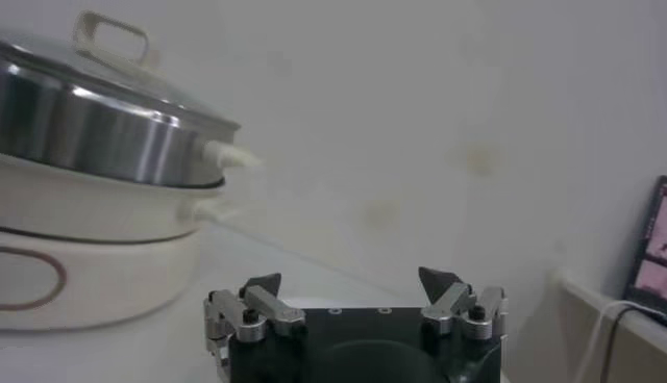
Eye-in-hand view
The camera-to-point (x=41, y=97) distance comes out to 24.2 centimeters.
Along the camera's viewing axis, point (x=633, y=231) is 67.1 centimeters out.
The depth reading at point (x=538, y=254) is 69.4 centimeters.
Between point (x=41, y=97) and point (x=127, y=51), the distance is 57.0 centimeters.
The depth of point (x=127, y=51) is 71.1 centimeters.
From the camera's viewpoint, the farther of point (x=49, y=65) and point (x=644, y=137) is point (x=644, y=137).
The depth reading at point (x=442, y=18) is 65.1 centimeters.
